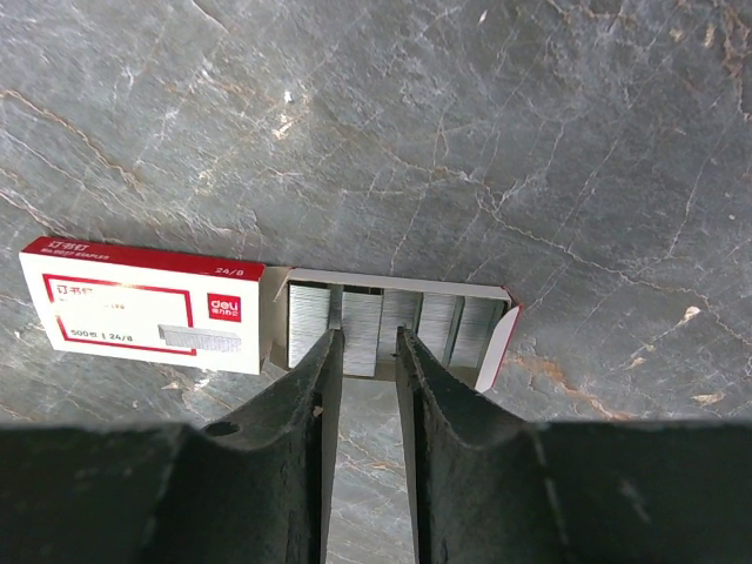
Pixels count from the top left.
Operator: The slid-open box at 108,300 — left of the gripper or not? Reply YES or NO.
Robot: YES
